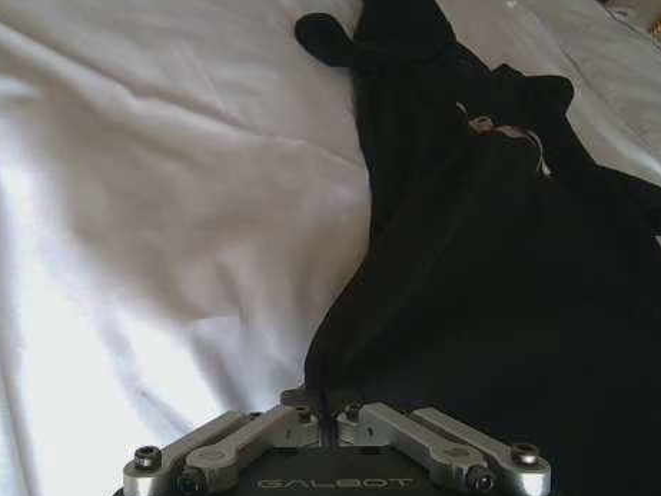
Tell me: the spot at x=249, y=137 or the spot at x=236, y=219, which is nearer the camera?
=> The spot at x=236, y=219.
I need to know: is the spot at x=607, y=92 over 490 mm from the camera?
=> Yes.
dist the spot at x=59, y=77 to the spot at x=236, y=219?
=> About 117 mm.
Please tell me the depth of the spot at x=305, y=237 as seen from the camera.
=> About 312 mm.
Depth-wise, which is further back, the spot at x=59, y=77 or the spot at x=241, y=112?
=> The spot at x=241, y=112.
